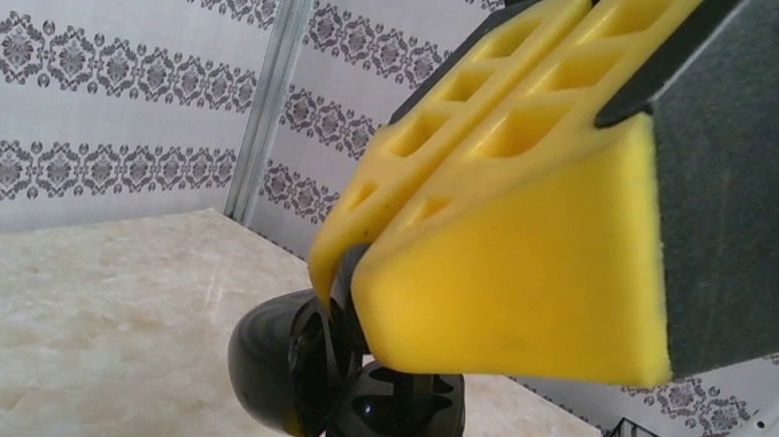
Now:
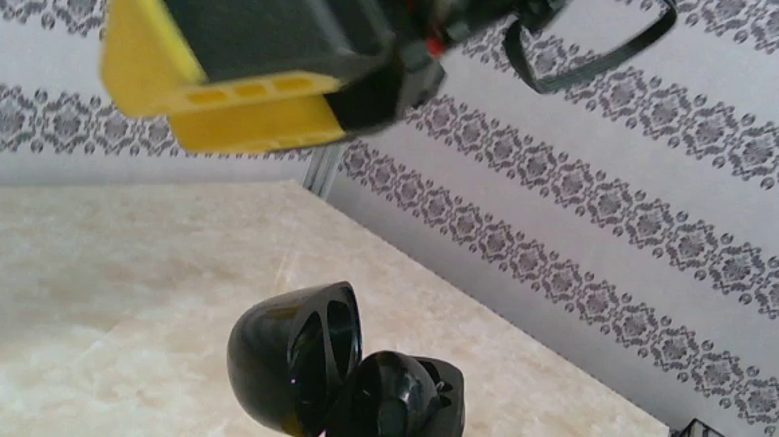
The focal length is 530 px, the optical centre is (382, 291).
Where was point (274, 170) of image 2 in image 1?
[191, 201]
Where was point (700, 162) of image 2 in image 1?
hidden
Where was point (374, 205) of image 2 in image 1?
[299, 230]
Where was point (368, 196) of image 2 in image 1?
[292, 220]
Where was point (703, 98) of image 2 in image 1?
hidden
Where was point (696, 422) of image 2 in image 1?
[625, 421]
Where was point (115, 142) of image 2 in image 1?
[9, 187]
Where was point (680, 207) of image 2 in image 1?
hidden
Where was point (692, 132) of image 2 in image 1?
hidden
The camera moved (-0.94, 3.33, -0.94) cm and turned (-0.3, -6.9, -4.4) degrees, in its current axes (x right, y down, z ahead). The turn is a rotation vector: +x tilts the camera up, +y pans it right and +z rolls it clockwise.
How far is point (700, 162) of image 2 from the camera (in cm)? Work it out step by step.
Same point in image 1: hidden, so can't triangulate
Depth by eye ≈ 67.0 cm
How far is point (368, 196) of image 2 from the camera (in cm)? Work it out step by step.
Same point in image 1: (292, 220)
Lens distortion: small
Without the rotation = (292, 220) rotated by (0.3, 6.9, 4.4) degrees = (362, 214)
Disparity in y = 214 - 196 = 18 px
Pixels from centre = 214 - 291 = -77 px
Depth = (focal length * move down - pixels from centre * move ahead) / disparity = (530 * 3.33 - (-77) * (-0.94)) / 18 = (1764.9 - 72.38) / 18 = 1692.52 / 18 = 94.0 cm
